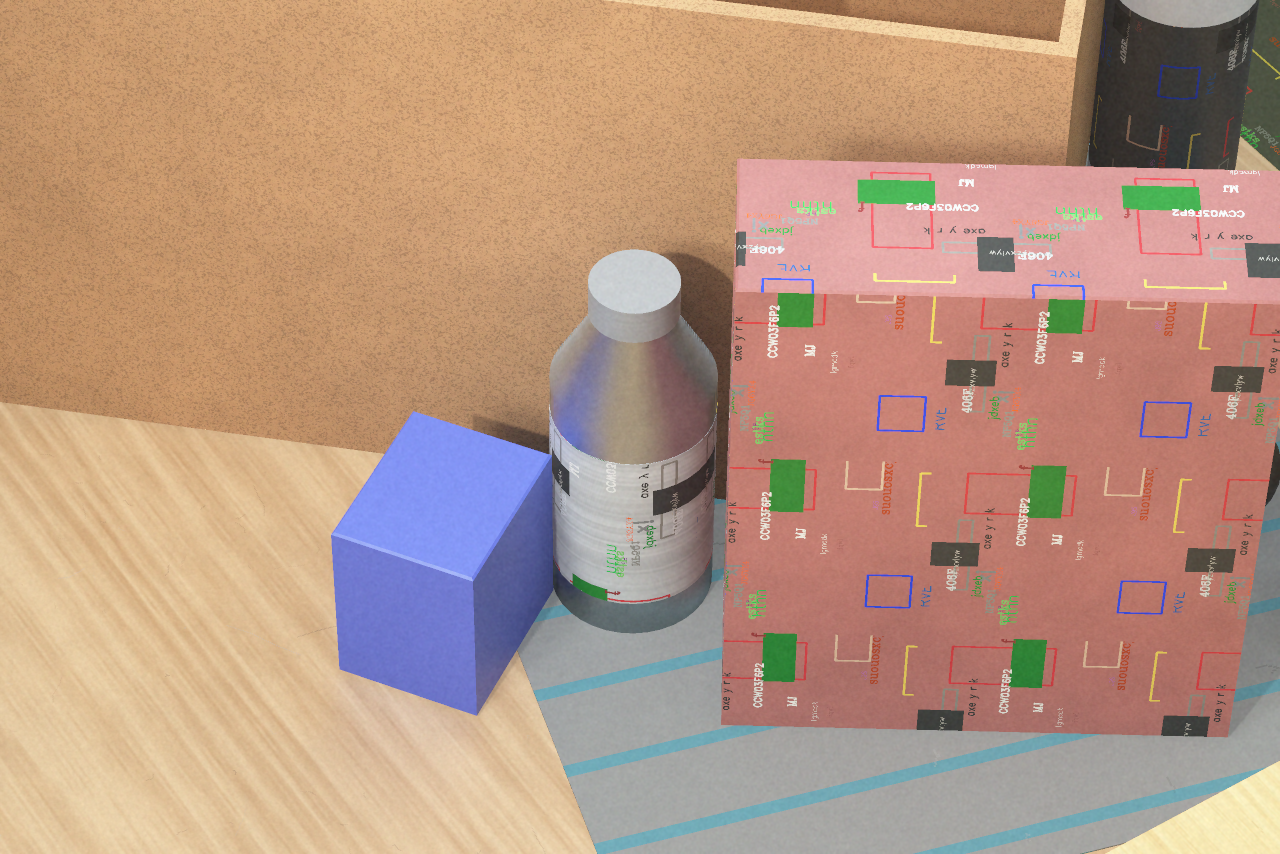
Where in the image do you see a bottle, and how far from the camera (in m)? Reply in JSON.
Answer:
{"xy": [633, 452], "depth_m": 1.407}

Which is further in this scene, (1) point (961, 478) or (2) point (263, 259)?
(2) point (263, 259)

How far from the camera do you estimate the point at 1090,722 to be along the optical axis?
1.435 m

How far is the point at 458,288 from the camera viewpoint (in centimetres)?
146.5

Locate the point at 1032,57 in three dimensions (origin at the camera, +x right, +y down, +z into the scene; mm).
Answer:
(122, -115, 1348)

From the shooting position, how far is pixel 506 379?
1.492 m

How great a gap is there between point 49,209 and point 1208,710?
42.6 centimetres

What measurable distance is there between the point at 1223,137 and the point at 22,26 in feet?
1.476

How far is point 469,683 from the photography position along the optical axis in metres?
1.432

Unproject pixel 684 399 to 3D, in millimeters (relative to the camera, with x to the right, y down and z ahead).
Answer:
(14, -9, 1404)

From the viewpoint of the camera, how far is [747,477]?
4.448 ft

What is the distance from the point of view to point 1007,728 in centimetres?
143.8

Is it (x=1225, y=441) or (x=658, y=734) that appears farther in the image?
(x=658, y=734)

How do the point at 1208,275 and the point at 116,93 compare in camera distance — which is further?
the point at 116,93

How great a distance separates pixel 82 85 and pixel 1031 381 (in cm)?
33.7

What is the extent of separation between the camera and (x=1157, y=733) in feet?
4.719

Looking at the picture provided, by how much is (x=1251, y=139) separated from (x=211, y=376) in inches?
62.34

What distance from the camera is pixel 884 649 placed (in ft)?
4.632
